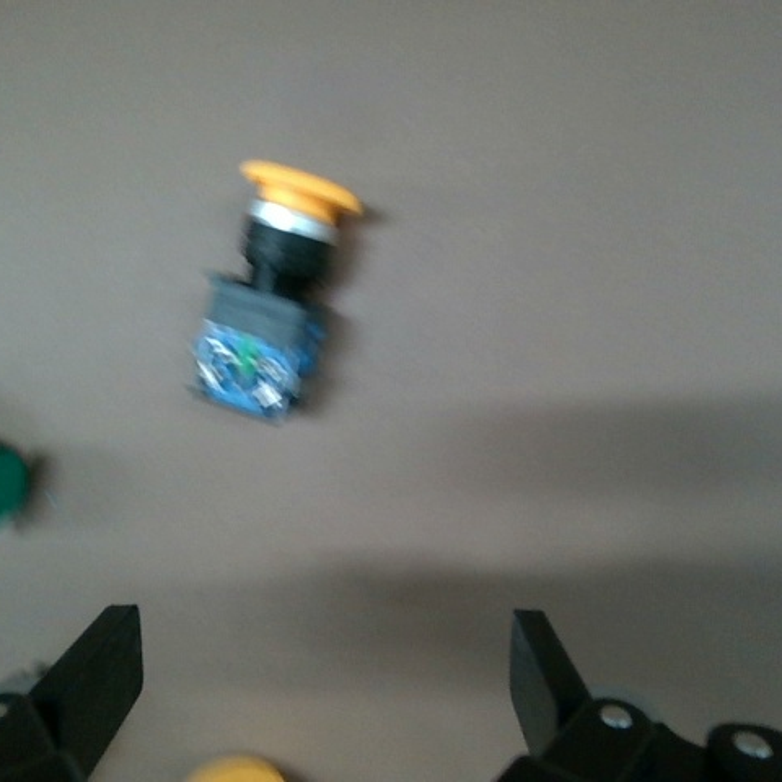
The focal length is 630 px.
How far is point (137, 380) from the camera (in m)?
0.248
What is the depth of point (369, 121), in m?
0.225
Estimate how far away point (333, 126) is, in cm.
22.7
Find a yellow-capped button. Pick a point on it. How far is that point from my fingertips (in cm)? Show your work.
Where the fingertips would meet: at (332, 623), depth ≈ 16.4 cm
Yellow-capped button: at (284, 186), depth ≈ 20.0 cm
Ahead = object depth - fingertip depth = 20.0 - 16.4 = 3.6 cm
Right of the fingertips ≈ -1.8 cm
Down from the fingertips ≈ -12.5 cm
Straight-line distance = sqrt(ahead^2 + right^2 + down^2) = sqrt(3.6^2 + (-1.8)^2 + (-12.5)^2) = 13.1 cm
